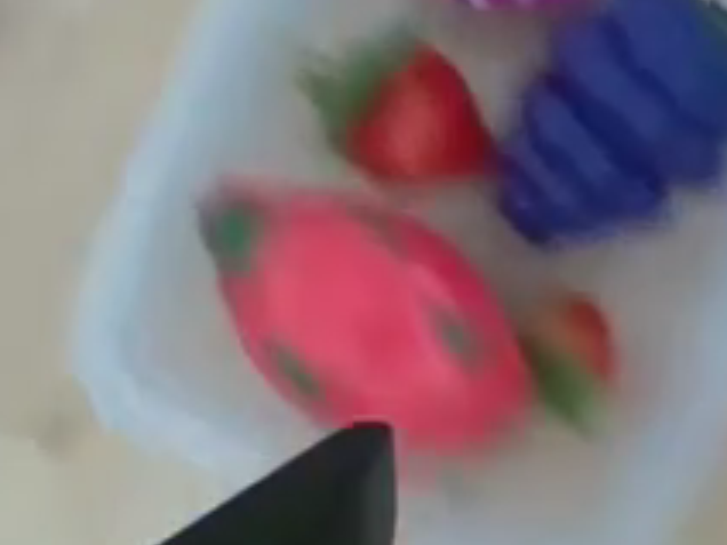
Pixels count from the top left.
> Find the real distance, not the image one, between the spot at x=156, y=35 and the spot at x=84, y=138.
2.9 centimeters
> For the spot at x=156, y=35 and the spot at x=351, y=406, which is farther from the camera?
The spot at x=156, y=35
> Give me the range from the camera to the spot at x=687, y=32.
21.3 centimeters
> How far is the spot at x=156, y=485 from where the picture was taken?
26.7 centimeters
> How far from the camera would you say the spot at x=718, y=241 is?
25.5 centimeters
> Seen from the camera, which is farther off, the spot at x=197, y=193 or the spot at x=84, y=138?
The spot at x=84, y=138
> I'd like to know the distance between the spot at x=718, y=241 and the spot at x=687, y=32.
6.2 centimeters
